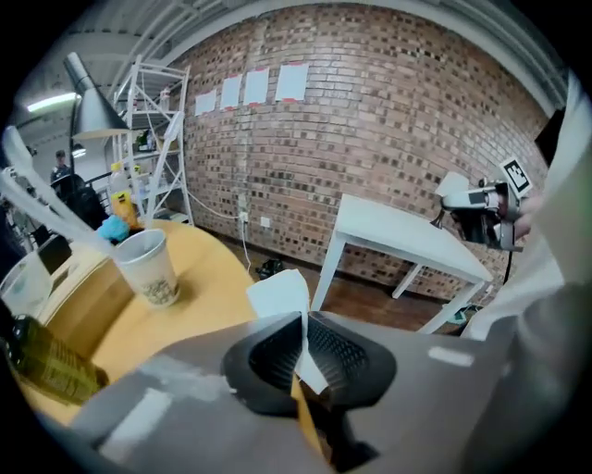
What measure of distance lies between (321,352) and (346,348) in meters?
0.033

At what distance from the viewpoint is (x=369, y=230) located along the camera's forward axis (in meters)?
0.466

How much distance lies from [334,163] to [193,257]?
96.9 cm

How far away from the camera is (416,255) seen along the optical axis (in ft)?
1.361

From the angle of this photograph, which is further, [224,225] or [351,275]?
[224,225]

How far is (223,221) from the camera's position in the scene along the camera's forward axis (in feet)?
4.830

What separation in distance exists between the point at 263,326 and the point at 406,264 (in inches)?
53.80

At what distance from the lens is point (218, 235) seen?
1603mm

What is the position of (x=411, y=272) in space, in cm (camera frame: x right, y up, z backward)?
(94.7, -26.1, -100.6)

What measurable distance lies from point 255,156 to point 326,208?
72.2cm

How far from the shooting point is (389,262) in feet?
3.602

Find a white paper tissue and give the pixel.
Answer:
(277, 294)

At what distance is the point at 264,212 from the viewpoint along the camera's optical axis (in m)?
1.244

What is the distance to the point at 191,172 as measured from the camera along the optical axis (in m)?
1.292

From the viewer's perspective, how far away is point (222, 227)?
151.7cm

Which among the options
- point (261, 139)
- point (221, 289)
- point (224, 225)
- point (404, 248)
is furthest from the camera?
point (224, 225)

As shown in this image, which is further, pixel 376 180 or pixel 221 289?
pixel 376 180

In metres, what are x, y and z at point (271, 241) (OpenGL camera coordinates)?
(-0.289, 0.010, -1.379)
